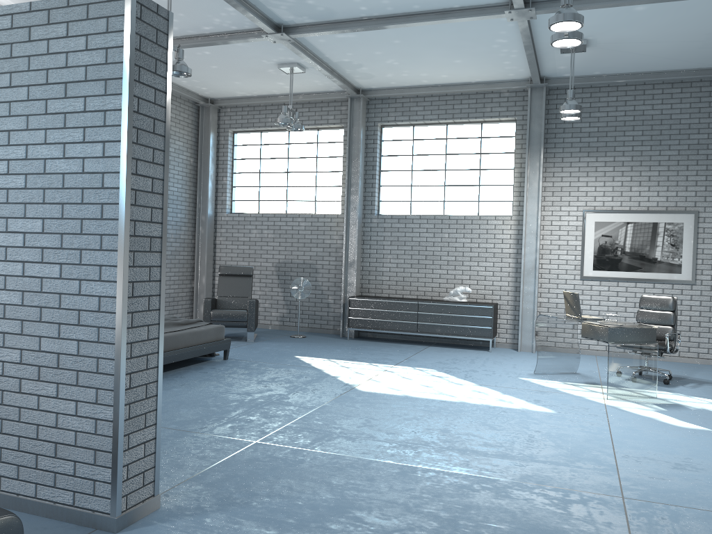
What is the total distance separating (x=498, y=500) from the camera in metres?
3.39

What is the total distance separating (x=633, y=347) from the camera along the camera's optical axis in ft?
20.0

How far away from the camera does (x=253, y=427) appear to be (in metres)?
4.63

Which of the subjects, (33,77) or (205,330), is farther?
(205,330)

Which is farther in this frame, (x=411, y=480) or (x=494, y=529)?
(x=411, y=480)

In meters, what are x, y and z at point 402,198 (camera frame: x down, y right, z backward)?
(-1.13, 0.76, -10.14)

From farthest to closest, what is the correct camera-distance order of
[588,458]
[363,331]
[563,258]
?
[363,331] → [563,258] → [588,458]

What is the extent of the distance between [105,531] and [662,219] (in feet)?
26.8

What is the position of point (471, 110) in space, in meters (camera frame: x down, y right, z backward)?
(-2.43, 1.79, -9.54)

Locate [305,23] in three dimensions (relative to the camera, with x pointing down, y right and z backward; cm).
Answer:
(-283, -59, -716)

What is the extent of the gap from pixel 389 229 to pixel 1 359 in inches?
290

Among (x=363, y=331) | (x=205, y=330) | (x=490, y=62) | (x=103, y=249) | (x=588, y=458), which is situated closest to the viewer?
(x=103, y=249)

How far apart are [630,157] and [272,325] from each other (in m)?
6.25

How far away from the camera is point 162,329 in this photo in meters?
3.10

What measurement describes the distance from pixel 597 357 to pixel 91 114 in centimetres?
776

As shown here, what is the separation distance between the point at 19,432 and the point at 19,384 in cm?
24

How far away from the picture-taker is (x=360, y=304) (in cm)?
962

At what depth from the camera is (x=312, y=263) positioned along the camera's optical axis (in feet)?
34.3

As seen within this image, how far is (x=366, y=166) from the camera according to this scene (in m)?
10.1

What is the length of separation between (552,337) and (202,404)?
422cm

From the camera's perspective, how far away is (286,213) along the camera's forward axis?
1084 cm

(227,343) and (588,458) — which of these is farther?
(227,343)

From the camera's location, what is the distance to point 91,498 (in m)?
2.90
